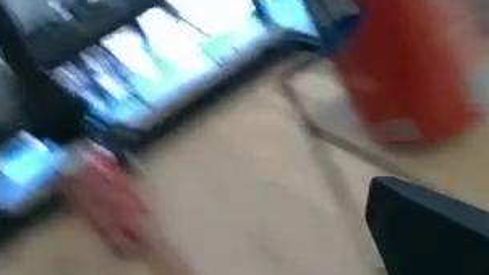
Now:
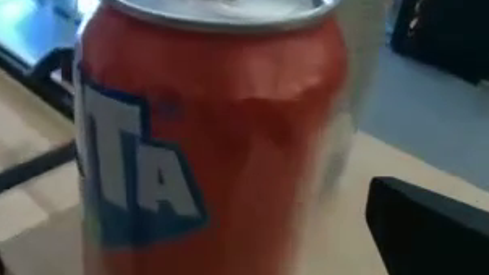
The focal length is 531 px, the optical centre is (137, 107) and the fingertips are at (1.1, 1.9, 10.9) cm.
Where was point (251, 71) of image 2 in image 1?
out of view
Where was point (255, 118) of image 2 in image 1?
out of view
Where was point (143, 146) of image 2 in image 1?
out of view
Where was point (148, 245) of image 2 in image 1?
[347, 40]
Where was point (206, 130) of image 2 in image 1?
out of view
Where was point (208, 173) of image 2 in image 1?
out of view
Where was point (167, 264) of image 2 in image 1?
[363, 48]
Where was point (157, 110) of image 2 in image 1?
out of view
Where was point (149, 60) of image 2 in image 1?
out of view
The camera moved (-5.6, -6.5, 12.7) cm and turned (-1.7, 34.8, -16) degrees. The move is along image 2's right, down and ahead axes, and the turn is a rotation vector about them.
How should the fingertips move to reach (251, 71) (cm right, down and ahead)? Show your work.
In image 1: out of view, so can't triangulate
Depth by eye ≈ 10.4 cm
Right of the camera = (x − centre x) × depth ÷ focal length = (251 − 137) × 10.4 ÷ 531 = 2.2 cm
Down from the camera = (y − centre y) × depth ÷ focal length = (71 − 107) × 10.4 ÷ 531 = -0.7 cm
Offset = (right, down, depth) − fingertips = (2.2, -0.7, 10.4) − (1.1, 1.9, 10.9) = (1.1, -2.6, -0.5) cm
Between the fingers? no
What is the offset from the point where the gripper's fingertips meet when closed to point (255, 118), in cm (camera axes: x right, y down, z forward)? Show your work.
In image 1: out of view, so can't triangulate
Depth by eye ≈ 10.5 cm
Right of the camera = (x − centre x) × depth ÷ focal length = (255 − 137) × 10.5 ÷ 531 = 2.3 cm
Down from the camera = (y − centre y) × depth ÷ focal length = (118 − 107) × 10.5 ÷ 531 = 0.2 cm
Offset = (right, down, depth) − fingertips = (2.3, 0.2, 10.5) − (1.1, 1.9, 10.9) = (1.2, -1.7, -0.4) cm
Between the fingers? maybe
